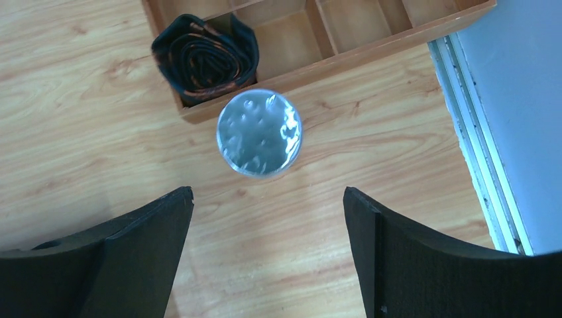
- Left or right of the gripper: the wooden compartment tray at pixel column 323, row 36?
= right
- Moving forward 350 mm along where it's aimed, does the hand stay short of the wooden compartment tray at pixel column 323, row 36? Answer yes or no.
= no
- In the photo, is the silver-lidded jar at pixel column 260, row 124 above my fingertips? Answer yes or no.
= yes
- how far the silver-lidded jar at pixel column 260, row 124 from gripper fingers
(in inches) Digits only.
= 2.1
